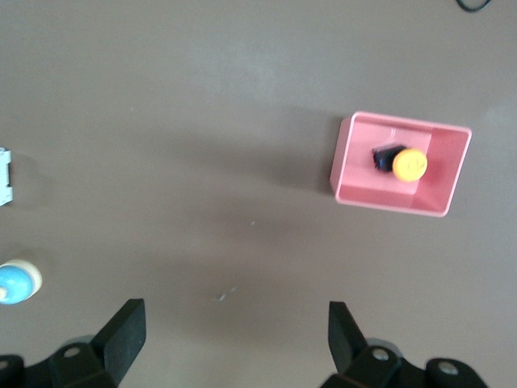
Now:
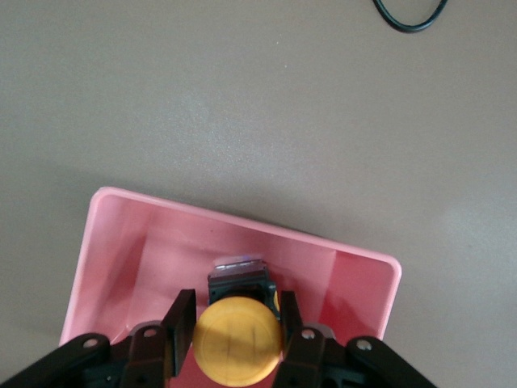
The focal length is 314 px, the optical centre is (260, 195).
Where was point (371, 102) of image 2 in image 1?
[450, 55]
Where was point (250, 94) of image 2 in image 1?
[388, 59]
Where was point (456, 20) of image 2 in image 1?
[500, 0]
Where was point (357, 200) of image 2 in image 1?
[442, 108]
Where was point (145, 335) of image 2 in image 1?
on the gripper
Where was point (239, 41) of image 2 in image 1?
[381, 32]
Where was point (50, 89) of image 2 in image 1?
[289, 70]
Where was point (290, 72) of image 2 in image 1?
[408, 45]
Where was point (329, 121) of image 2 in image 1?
[427, 69]
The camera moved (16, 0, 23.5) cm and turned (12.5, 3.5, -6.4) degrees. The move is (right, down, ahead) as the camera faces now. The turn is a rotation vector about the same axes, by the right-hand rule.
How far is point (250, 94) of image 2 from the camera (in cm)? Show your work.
Same point in image 1: (388, 59)
Lens distortion: small
Without the rotation = (388, 59) rotated by (-12.5, -3.5, 6.4) degrees = (369, 149)
Parallax in x = 369 - 250 = 119 px
Pixels from centre = 369 - 260 = 109 px
Depth = (focal length × move right - pixels from centre × move ahead) / parallax = (314 × 16 - 109 × 23.5) / 119 = (5024 - 2561.5) / 119 = 2462.5 / 119 = 20.7 cm
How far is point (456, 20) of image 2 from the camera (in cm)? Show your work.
Same point in image 1: (500, 0)
Lens distortion: small
Without the rotation = (500, 0) rotated by (-12.5, -3.5, 6.4) degrees = (465, 113)
Parallax in y = 113 - 20 = 93 px
Pixels from centre = 113 - 195 = -82 px
Depth = (focal length × move down - pixels from centre × move ahead) / parallax = (314 × 0 - (-82) × 23.5) / 93 = (0 - (-1927)) / 93 = 1927 / 93 = 20.7 cm
